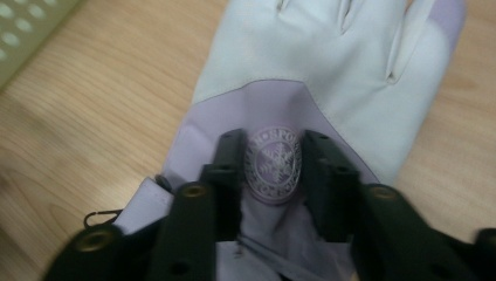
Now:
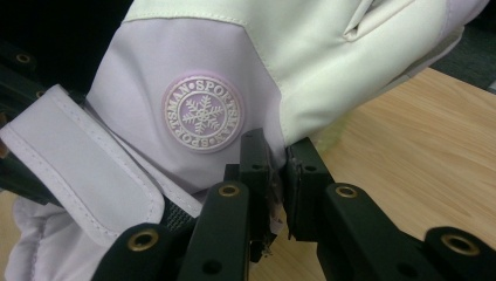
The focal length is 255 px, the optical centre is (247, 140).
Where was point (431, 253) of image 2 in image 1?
on the gripper
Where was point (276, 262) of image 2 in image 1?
[91, 56]
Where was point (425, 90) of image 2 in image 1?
out of view
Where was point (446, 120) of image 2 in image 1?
out of view
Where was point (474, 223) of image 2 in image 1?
out of view
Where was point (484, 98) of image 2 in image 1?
out of view
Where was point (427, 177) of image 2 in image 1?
out of view
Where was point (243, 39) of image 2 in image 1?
moved
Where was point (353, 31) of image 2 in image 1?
moved
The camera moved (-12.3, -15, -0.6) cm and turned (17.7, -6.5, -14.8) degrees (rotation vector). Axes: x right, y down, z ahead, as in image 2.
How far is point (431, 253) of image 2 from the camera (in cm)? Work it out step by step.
Match in image 1: it moves with the camera, so can't triangulate
Depth ≈ 5.3 cm
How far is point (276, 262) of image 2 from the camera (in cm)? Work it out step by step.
Match in image 1: (91, 56)
Lens distortion: small
Corrected for the turn = (91, 56) rotated by (-17.7, 6.5, 14.8) degrees = (150, 110)
Parallax in y = 110 - 262 = -152 px
Pixels from centre = 110 - 140 = -30 px
Depth = (focal length × move down - pixels from centre × move ahead) / parallax = (255 × (-15) - (-30) × (-0.6)) / (-152) = (-3825 - 18) / (-152) = -3843 / (-152) = 25.3 cm
